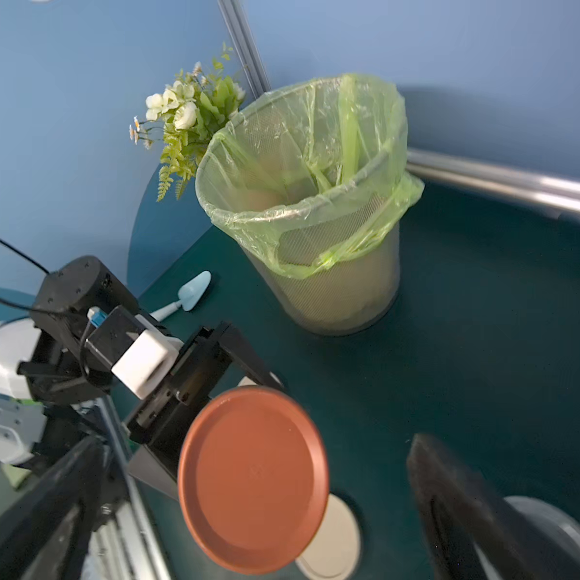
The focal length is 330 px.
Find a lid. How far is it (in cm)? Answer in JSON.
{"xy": [253, 472], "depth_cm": 17.0}
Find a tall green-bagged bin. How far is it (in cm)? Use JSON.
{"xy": [304, 232], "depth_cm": 34.2}
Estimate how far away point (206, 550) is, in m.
0.158
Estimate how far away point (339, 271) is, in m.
0.409
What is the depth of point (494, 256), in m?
0.500
